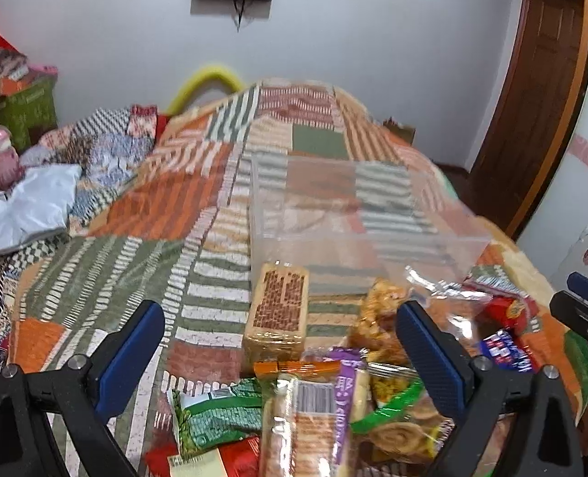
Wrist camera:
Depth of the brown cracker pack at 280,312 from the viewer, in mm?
178
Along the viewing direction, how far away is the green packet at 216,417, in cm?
13
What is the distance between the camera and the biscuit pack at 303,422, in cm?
13
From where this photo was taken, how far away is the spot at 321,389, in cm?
14
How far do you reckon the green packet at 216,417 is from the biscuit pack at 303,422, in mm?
50
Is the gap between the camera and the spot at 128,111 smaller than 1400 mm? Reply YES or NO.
YES.
